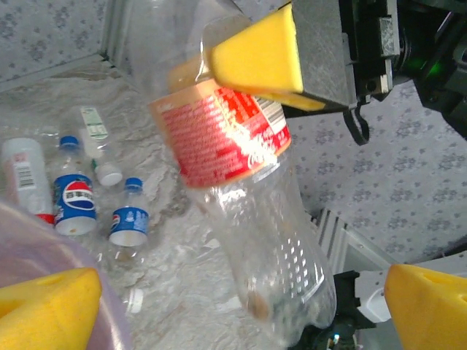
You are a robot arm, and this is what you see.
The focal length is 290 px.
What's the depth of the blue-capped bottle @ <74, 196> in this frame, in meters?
0.426 m or so.
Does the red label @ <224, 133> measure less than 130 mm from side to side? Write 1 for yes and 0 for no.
1
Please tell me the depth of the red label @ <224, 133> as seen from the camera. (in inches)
I'd say 4.9 in.
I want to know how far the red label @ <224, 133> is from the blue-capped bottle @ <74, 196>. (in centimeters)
Around 38.7 cm.
